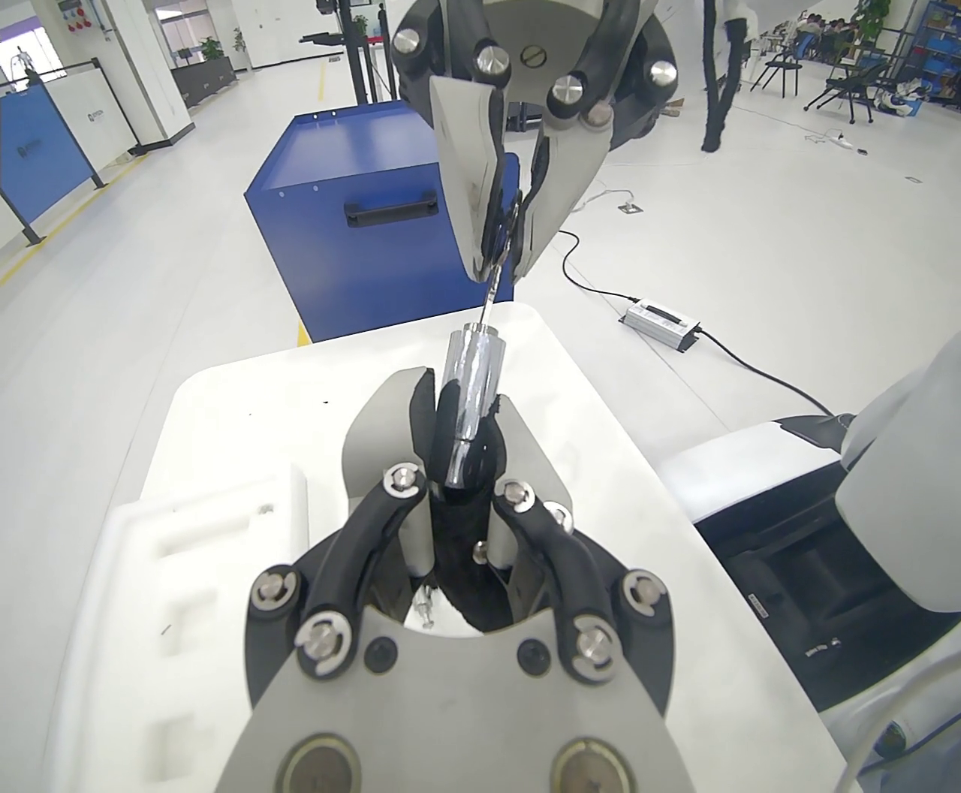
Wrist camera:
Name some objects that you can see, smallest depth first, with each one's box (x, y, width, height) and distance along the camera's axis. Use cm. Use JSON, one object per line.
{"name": "white foam tray", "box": [44, 467, 265, 326], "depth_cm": 26.3}
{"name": "blue metal cabinet", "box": [245, 102, 241, 239], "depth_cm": 53.1}
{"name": "silver power adapter", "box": [620, 299, 80, 53], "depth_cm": 137.8}
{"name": "black folding chair", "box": [750, 33, 65, 65], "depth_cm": 434.0}
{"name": "green potted plant", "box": [200, 38, 24, 23], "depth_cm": 500.1}

